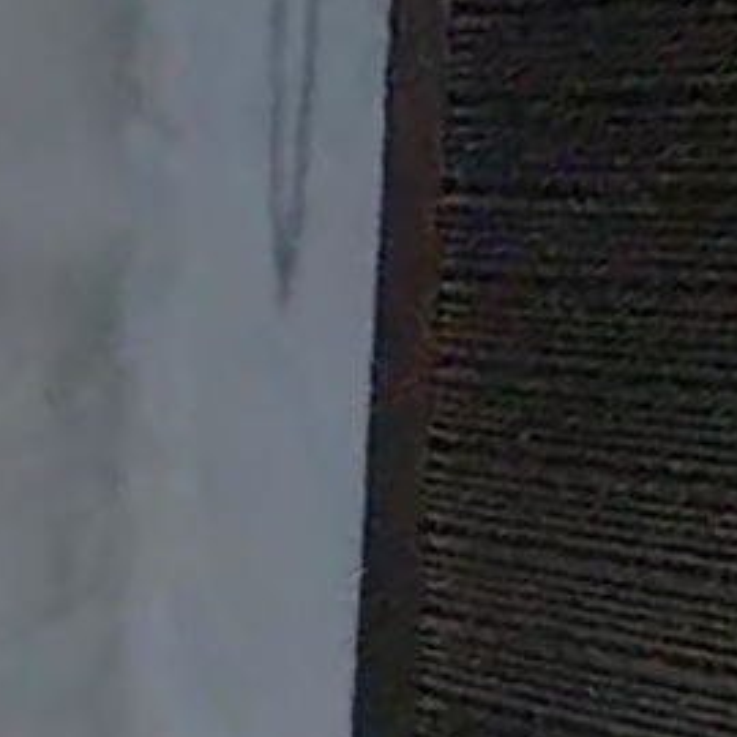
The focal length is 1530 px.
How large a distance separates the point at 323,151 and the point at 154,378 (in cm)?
27.7

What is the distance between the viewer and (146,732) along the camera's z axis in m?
1.370

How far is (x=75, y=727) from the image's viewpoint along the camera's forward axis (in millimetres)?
1344

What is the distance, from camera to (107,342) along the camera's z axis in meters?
1.292

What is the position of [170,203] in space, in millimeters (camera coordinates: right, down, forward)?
(-165, -137, 1274)

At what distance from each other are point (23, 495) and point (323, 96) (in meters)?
0.448

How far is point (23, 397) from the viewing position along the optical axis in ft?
4.225

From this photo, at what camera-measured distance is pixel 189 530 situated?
4.438 ft

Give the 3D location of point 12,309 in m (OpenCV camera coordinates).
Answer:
(-0.298, -0.050, 1.265)

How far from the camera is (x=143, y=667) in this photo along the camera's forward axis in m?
1.364

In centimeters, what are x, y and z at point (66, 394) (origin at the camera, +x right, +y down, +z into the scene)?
(-25.9, 2.2, 129.8)

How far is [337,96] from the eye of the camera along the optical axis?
139.8 cm

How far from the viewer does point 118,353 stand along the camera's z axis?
1.298 m

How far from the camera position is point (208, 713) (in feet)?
4.525
